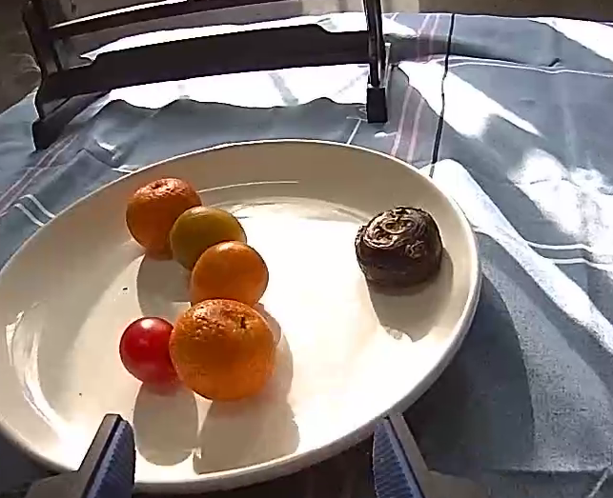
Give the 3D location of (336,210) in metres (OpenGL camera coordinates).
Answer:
(0.018, 0.023, -0.351)

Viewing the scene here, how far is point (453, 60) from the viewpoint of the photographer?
581 mm

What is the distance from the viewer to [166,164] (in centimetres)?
38.7

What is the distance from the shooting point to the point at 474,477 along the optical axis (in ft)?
0.670

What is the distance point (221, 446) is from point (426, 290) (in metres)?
0.123

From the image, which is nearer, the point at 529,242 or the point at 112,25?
the point at 529,242

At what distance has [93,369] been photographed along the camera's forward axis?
0.898 ft

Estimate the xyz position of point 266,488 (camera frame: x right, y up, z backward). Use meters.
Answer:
(-0.015, -0.093, -0.214)

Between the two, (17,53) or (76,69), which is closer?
(76,69)

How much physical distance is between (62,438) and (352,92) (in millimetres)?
421

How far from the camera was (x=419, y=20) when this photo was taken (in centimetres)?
68.3

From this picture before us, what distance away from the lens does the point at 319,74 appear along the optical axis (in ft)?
1.963

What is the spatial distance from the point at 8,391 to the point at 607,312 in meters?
0.292

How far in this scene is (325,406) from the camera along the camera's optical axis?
236mm

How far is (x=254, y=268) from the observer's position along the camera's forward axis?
280 mm

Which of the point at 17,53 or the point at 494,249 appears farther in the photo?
the point at 17,53

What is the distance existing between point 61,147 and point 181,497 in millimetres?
430

